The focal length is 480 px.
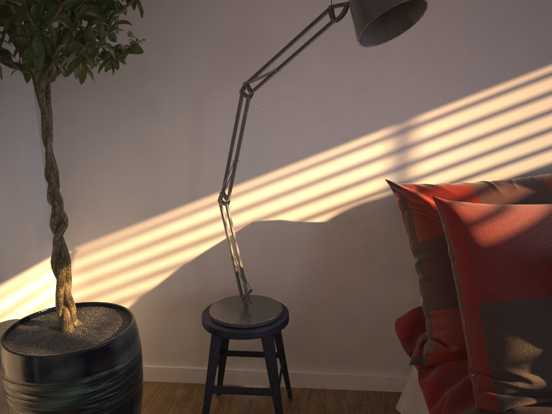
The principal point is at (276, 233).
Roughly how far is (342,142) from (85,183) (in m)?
1.10

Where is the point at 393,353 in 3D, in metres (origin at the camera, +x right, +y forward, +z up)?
(0.52, 2.12, -0.54)

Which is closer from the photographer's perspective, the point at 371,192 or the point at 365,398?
the point at 371,192

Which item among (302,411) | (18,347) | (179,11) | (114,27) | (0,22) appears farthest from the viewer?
(302,411)

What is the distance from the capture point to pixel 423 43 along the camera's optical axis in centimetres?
179

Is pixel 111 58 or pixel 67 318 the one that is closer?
pixel 111 58

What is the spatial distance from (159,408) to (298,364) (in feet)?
2.08

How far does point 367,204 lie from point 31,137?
1405 millimetres

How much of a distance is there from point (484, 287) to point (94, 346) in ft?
3.78

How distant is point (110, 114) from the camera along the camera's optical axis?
6.44 feet

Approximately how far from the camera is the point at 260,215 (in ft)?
6.61

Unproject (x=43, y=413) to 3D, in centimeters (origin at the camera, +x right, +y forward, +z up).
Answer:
(-69, 143, -54)

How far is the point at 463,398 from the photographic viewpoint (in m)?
1.37

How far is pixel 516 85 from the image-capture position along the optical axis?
1.80 meters

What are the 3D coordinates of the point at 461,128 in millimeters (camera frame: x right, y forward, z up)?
(719, 1853, 409)

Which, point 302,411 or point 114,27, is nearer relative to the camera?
point 114,27

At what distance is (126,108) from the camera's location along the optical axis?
6.39 ft

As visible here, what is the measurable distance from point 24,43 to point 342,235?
51.3 inches

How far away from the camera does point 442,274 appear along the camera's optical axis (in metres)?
1.58

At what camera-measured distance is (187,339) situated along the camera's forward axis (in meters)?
2.19

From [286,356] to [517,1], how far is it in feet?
5.52

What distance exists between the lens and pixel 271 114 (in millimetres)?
1903

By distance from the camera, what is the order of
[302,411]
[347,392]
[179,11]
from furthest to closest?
1. [347,392]
2. [302,411]
3. [179,11]
